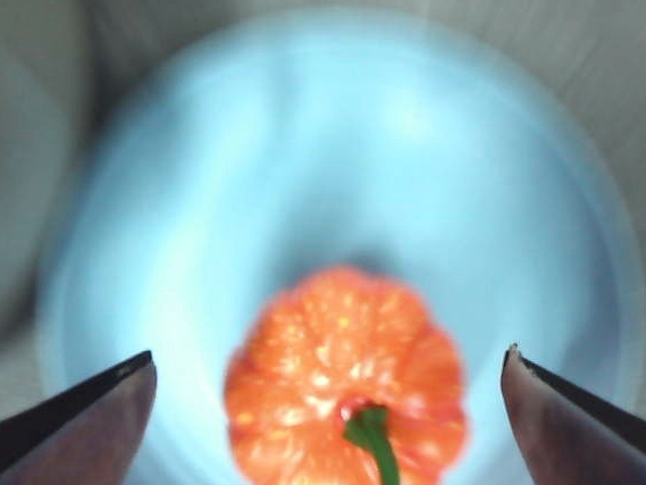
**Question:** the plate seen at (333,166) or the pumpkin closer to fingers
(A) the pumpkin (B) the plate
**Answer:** A

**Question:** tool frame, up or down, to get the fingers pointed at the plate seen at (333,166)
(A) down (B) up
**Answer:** B

